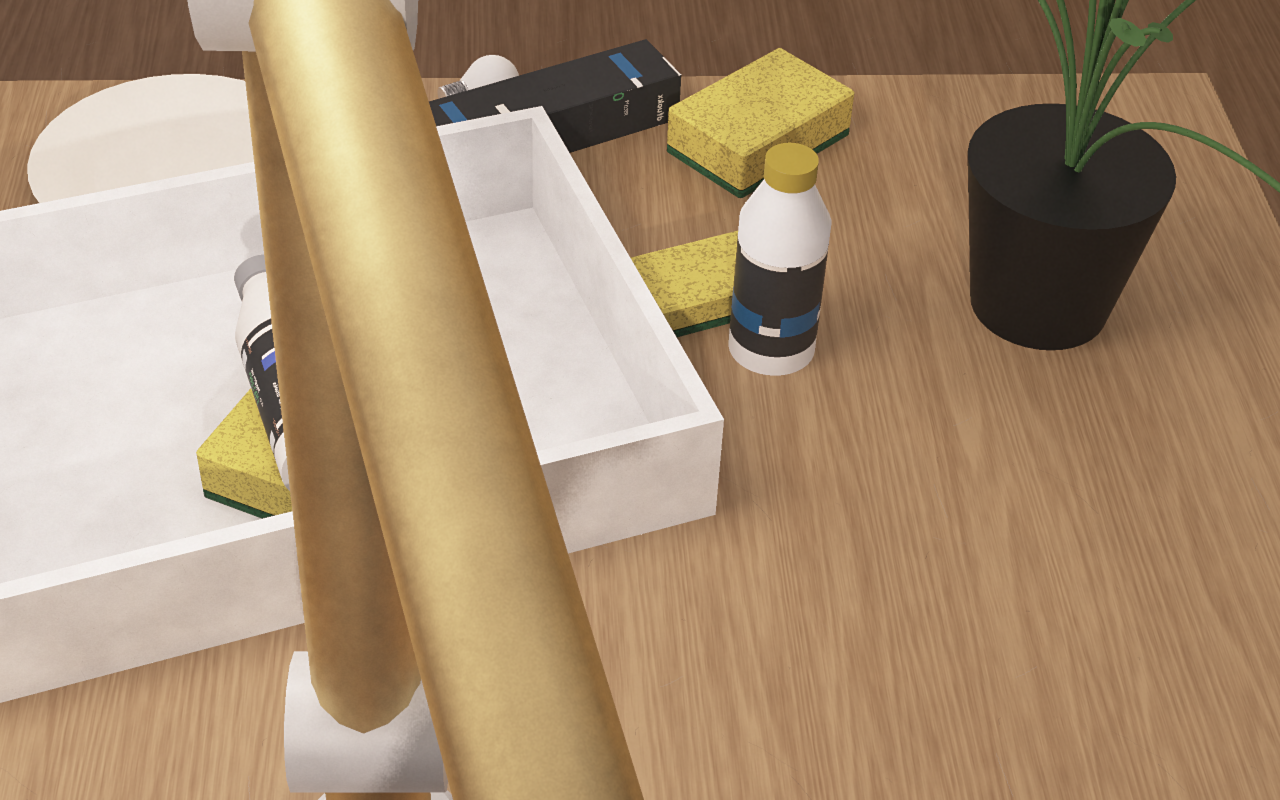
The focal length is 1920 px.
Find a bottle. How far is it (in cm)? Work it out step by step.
Location: (780, 265)
Endpoints: (736, 254), (825, 263)
Apparent size = √((825 − 736)² + (263 − 254)²) = 89 px
Actual size ≈ 5.1 cm
Depth = focal length × actual size ÷ apparent size = 1920 × 5.1 ÷ 89 = 110.0 cm
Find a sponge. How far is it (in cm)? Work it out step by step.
Location: (757, 119)
Endpoints: (686, 164), (832, 78)
Apparent size = √((832 − 686)² + (164 − 78)²) = 169 px
Actual size ≈ 11.9 cm
Depth = focal length × actual size ÷ apparent size = 1920 × 11.9 ÷ 169 = 135.2 cm
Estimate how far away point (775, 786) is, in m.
0.95
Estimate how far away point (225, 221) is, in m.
1.18
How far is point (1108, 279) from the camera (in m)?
1.14
